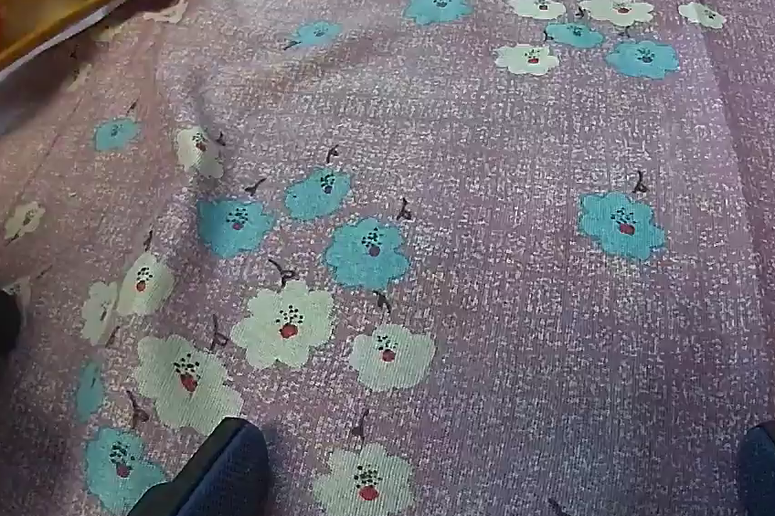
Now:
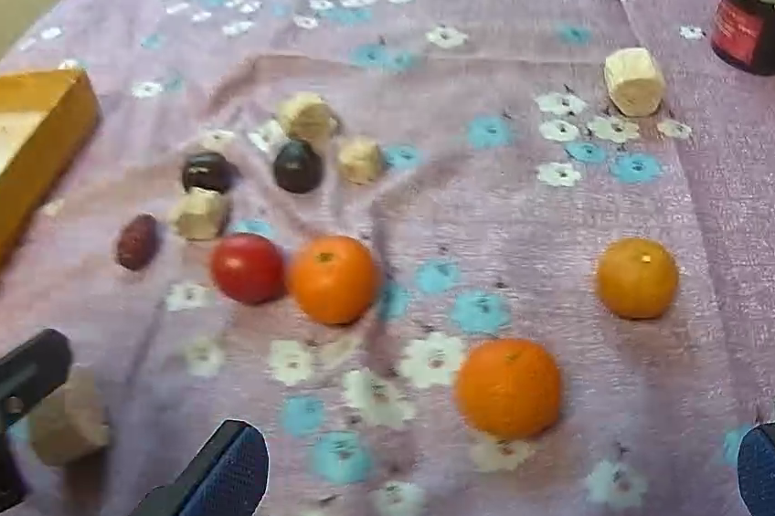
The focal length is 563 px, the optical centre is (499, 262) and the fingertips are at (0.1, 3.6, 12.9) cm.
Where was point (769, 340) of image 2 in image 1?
out of view
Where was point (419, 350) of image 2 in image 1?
[266, 306]
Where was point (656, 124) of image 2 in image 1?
[678, 7]
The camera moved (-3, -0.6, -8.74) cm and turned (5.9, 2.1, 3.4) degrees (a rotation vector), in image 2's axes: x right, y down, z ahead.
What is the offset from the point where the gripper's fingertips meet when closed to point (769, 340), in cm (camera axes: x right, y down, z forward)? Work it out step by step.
Match in image 1: out of view, so can't triangulate
Depth ≈ 21.3 cm
Right of the camera ≈ 11.2 cm
Down from the camera ≈ 3.2 cm
Offset = (right, down, depth) − fingertips = (11.2, 3.2, 21.3) − (0.1, 3.6, 12.9) = (11.1, -0.4, 8.4) cm
Would the fingertips close on that exact spot? no
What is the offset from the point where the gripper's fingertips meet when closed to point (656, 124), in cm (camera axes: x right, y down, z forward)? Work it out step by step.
Match in image 1: (678, 7)
Lens distortion: too large to triangulate
Depth ≈ 29.8 cm
Right of the camera ≈ 8.8 cm
Down from the camera ≈ -7.7 cm
Offset = (right, down, depth) − fingertips = (8.8, -7.7, 29.8) − (0.1, 3.6, 12.9) = (8.7, -11.3, 16.9) cm
Would the fingertips close on that exact spot? no
